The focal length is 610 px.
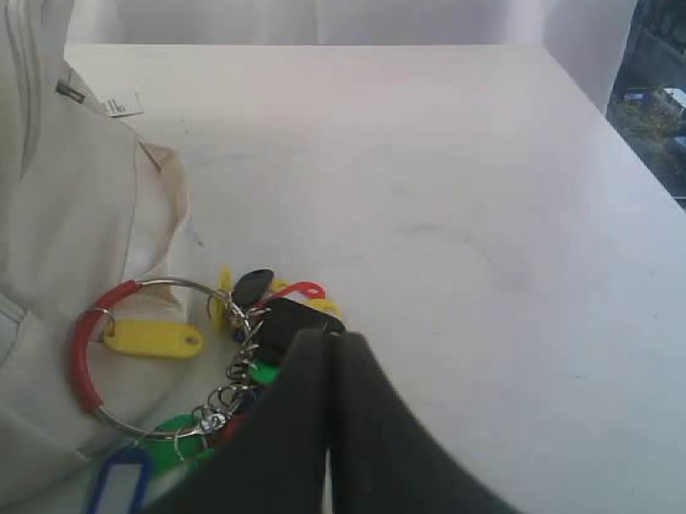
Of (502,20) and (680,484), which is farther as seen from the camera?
(502,20)

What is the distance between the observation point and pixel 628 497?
0.284 metres

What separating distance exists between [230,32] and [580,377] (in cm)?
62.0

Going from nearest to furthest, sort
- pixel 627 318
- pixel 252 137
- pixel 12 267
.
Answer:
pixel 12 267 < pixel 627 318 < pixel 252 137

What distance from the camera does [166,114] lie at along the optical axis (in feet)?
1.869

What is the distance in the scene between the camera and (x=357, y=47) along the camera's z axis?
0.714m

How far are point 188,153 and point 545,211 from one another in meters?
0.293

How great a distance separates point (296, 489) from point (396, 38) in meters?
0.789

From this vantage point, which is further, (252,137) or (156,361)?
(252,137)

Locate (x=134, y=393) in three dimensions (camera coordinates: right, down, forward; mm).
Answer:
(-104, 67, 307)

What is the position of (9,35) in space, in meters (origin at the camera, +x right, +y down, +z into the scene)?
(-0.133, -0.088, 0.237)

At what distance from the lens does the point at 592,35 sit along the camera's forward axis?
765mm

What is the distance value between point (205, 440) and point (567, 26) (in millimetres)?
689

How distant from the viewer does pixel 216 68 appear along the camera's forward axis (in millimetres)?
660

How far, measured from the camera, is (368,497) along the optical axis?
0.068 meters

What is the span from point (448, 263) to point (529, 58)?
39.4 centimetres

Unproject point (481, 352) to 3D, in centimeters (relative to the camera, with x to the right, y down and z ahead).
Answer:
(7.7, 5.3, 34.8)

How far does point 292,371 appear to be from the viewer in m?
0.099

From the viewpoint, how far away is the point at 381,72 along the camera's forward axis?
656 mm

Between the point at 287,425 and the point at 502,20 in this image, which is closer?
the point at 287,425

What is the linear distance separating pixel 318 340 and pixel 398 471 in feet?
0.131

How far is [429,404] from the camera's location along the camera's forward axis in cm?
32.0

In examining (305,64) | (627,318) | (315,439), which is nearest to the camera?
(315,439)
